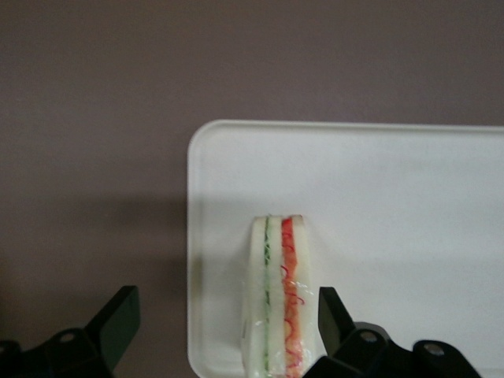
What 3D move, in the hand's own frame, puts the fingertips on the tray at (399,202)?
It's 15.7 centimeters right, 1.9 centimeters up and 14.3 centimeters forward.

